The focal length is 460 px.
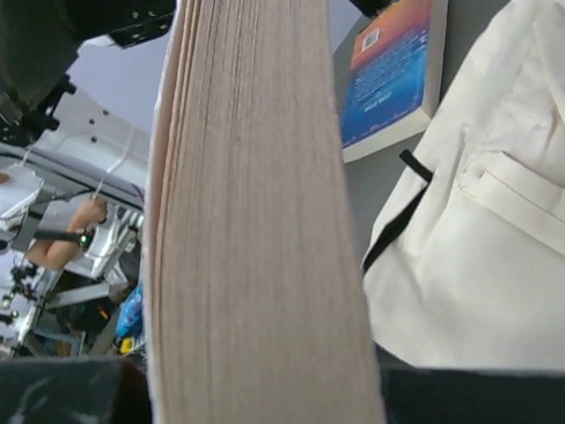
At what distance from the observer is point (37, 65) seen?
12.7 cm

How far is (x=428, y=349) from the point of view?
1.123ft

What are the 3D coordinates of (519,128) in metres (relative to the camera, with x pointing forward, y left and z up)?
(0.370, -0.194, 0.069)

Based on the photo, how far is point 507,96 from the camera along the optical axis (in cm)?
39.7

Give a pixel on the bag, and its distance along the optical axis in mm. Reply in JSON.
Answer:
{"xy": [540, 218], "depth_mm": 321}

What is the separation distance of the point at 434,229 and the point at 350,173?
195 mm

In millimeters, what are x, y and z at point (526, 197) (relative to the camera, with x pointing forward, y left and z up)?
(332, -179, 11)

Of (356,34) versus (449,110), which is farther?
(356,34)

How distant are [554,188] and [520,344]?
0.110m

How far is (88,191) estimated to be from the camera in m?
0.864

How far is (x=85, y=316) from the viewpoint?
3243 millimetres

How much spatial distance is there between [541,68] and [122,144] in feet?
1.376

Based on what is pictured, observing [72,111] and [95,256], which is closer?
[72,111]

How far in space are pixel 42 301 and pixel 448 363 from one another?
3213mm

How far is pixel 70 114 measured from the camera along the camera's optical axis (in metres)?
0.470

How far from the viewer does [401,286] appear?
1.328 feet

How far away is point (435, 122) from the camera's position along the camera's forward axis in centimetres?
47.0

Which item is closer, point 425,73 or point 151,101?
point 425,73
